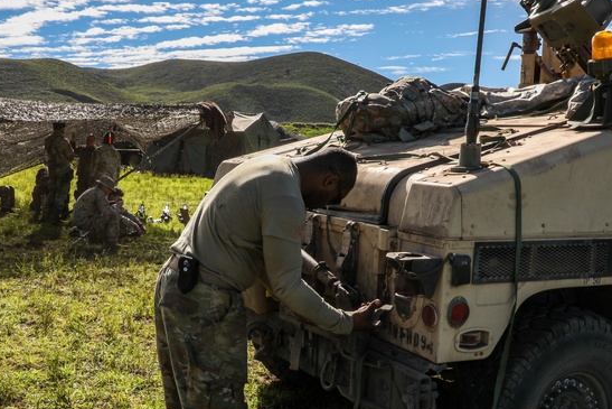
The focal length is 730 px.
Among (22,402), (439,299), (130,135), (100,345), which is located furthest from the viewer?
(130,135)

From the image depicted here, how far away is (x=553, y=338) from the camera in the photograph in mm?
3458

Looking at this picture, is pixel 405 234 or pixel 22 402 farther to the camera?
pixel 22 402

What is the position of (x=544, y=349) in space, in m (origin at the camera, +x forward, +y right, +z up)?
(3.43, 1.10, -0.67)

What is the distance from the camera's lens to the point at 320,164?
128 inches

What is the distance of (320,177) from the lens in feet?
10.6

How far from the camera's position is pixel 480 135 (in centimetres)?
407

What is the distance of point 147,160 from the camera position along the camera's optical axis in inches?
868

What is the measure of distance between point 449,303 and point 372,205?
758 mm

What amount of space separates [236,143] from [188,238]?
738 inches

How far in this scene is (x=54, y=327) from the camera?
6.37 m

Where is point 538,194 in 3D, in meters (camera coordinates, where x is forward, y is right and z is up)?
(3.33, 1.03, 0.04)

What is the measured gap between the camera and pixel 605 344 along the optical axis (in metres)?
3.61

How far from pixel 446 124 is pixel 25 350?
148 inches

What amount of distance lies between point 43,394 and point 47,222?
8.28 metres

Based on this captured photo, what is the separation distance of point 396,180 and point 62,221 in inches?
401

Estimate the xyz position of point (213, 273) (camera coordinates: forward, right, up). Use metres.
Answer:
(3.16, -0.41, -0.30)

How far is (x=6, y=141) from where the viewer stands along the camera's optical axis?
1310 cm

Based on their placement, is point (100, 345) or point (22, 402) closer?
point (22, 402)

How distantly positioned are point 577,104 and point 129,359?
3708 millimetres

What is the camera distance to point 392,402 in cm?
337

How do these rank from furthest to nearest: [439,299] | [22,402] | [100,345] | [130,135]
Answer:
[130,135] > [100,345] > [22,402] > [439,299]

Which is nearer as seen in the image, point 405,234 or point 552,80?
point 405,234
